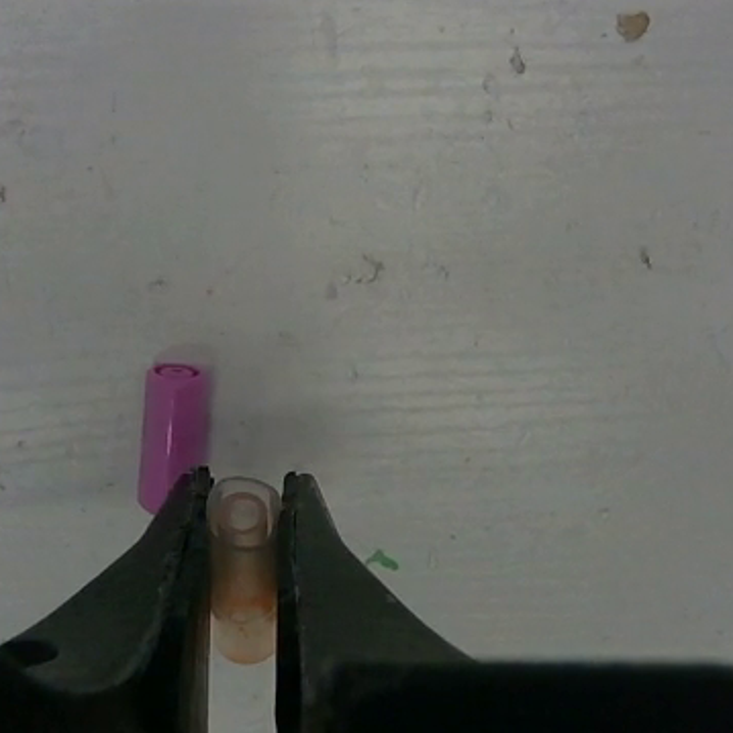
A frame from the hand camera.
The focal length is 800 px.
How far do the fingertips need to slide left or right to match up with the pink pen cap? Roughly is fine.
Left 19 millimeters.
How far ahead of the fingertips, in the direction they point, is the pink pen cap? Roughly is fine.
21 millimeters.
